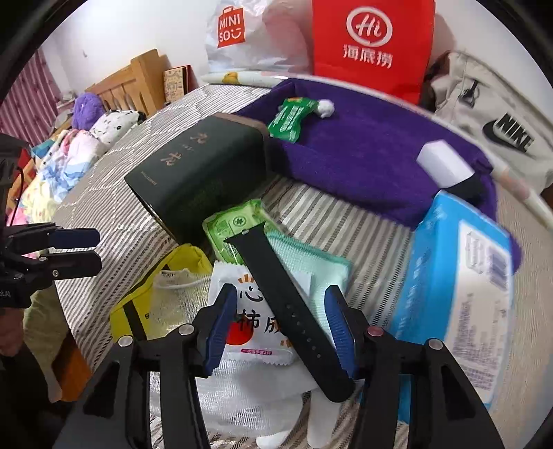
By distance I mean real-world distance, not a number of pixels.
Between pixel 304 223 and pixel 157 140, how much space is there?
299mm

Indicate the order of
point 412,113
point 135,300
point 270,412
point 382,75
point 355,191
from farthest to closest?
point 382,75 → point 412,113 → point 355,191 → point 135,300 → point 270,412

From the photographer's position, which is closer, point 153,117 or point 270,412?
point 270,412

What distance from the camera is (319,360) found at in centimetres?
10.8

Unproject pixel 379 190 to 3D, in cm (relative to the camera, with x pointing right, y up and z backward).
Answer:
(8.3, 3.7, -16.3)

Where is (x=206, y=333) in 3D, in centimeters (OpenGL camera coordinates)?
(-3.0, -3.9, -7.5)

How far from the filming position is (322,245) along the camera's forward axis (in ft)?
0.575

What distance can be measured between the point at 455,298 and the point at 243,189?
18.3 cm

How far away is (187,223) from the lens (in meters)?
0.151

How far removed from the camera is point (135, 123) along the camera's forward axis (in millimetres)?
847

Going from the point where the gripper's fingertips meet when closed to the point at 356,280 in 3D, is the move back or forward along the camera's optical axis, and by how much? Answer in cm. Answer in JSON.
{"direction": "forward", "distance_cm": 2.8}

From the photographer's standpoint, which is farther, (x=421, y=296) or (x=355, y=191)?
(x=355, y=191)

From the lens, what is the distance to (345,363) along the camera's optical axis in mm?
73

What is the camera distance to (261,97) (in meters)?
0.258

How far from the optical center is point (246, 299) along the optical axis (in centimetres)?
12.1

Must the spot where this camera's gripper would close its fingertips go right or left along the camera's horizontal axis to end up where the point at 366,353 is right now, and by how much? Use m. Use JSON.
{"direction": "right", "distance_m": 0.031}

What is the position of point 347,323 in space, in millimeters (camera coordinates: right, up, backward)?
(29, -38, -82)

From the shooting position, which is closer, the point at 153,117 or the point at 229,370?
the point at 229,370

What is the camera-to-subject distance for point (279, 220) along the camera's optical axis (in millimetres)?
190

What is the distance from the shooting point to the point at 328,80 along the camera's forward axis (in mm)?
295

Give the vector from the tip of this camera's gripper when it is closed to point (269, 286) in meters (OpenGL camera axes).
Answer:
(-0.008, 0.005, 0.000)

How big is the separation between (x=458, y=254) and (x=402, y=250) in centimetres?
7.0

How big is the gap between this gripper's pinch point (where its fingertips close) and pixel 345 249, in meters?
0.073

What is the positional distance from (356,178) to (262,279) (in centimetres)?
11.4

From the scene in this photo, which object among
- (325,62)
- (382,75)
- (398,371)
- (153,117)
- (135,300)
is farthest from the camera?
(153,117)

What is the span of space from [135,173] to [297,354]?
0.613ft

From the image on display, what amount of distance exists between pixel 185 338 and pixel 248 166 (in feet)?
0.478
